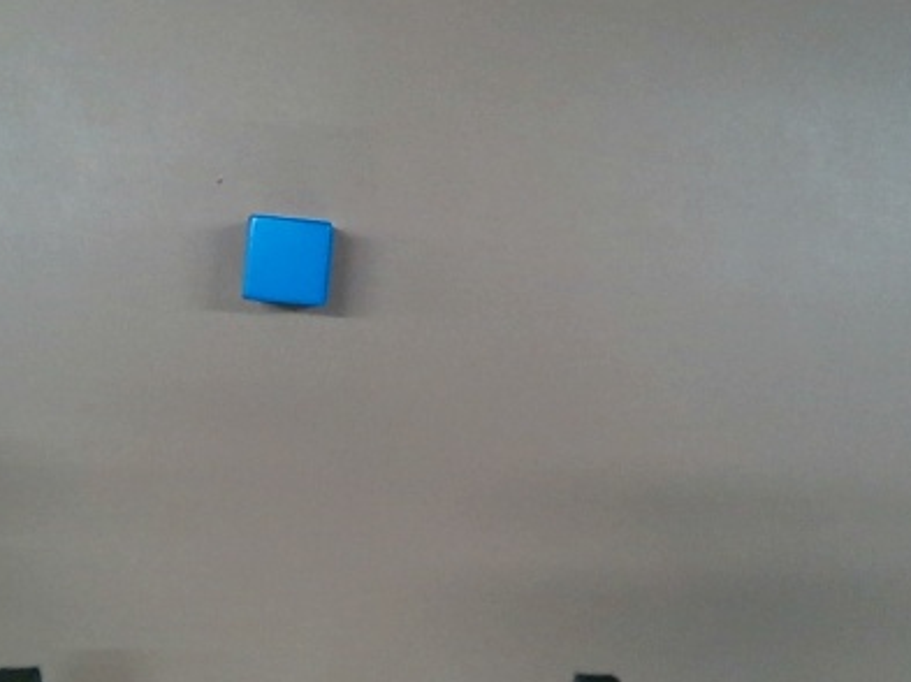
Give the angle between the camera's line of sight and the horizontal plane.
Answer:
approximately 82 degrees
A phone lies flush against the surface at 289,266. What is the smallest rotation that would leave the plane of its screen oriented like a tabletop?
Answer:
approximately 1 degree
